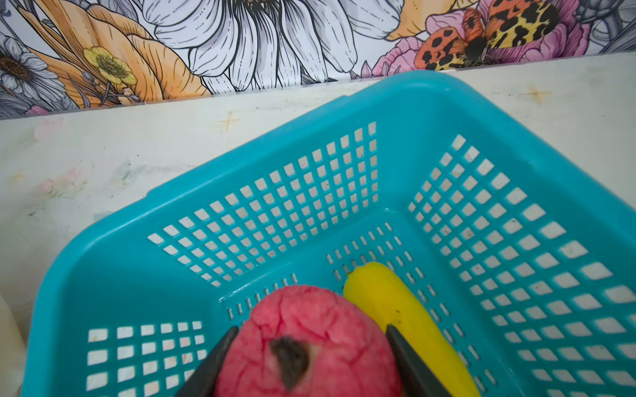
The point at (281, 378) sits 5.9 cm from the camera.
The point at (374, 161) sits 17.8 cm from the camera.
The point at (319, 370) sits 6.0 cm from the camera.
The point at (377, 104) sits 14.8 cm from the camera.
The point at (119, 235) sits 12.5 cm from the camera.
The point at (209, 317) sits 18.3 cm from the camera.
